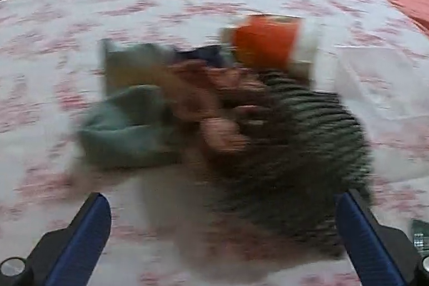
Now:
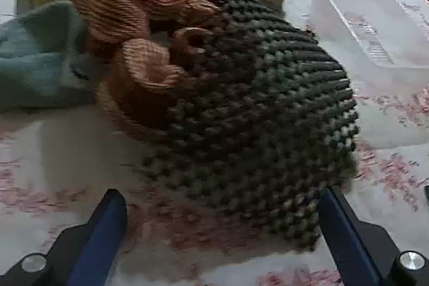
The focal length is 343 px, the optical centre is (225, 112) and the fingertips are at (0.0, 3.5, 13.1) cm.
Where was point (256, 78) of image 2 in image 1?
[295, 139]
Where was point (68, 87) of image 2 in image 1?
[156, 151]
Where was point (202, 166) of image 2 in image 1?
[260, 202]
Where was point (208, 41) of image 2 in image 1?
[259, 115]
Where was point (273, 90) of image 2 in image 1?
[307, 147]
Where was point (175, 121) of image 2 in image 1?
[241, 172]
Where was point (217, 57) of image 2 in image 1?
[266, 127]
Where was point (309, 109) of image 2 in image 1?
[334, 158]
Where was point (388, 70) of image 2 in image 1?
[397, 121]
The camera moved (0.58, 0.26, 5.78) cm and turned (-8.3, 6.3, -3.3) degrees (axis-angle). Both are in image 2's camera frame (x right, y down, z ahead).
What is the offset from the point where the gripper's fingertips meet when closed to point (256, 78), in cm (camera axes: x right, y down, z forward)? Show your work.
Match in image 1: (295, 139)
Lens distortion: too large to triangulate
Depth by eye ≈ 13.3 cm
Right of the camera = (x - centre x) × depth / focal length = (256 - 225) × 13.3 / 343 = 1.2 cm
Down from the camera = (y - centre y) × depth / focal length = (78 - 112) × 13.3 / 343 = -1.3 cm
Offset = (right, down, depth) - fingertips = (1.2, -1.3, 13.3) - (0.0, 3.5, 13.1) = (1.2, -4.8, 0.2) cm
Would closing now pinch that exact spot? no
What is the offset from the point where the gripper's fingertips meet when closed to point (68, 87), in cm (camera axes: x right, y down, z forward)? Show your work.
Match in image 1: (156, 151)
Lens distortion: too large to triangulate
Depth by eye ≈ 14.1 cm
Right of the camera ≈ -7.0 cm
Down from the camera ≈ -1.1 cm
Offset = (right, down, depth) - fingertips = (-7.0, -1.1, 14.1) - (0.0, 3.5, 13.1) = (-7.0, -4.6, 1.0) cm
Would closing now pinch that exact spot? no
